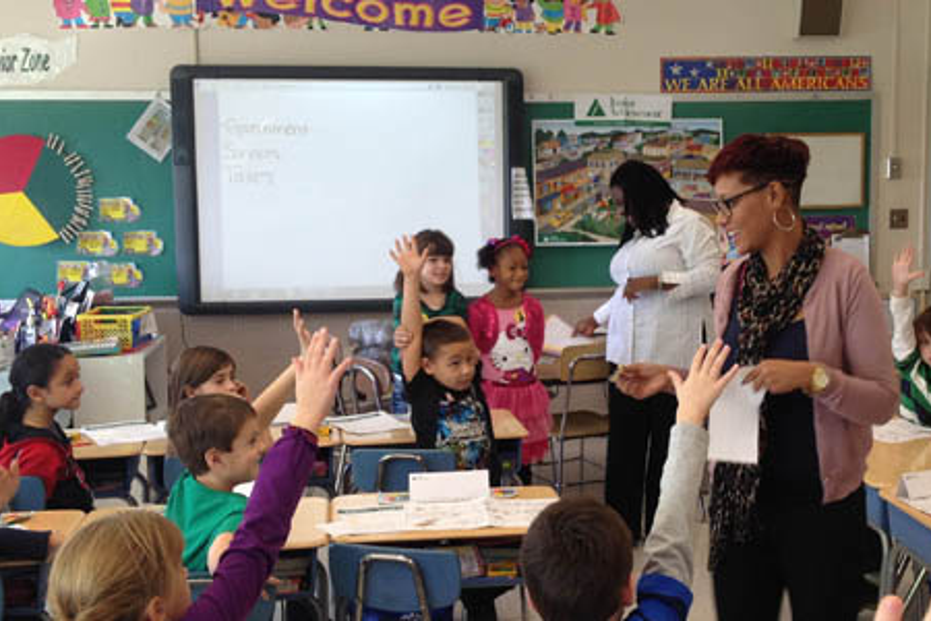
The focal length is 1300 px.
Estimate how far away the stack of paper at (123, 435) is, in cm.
456.6
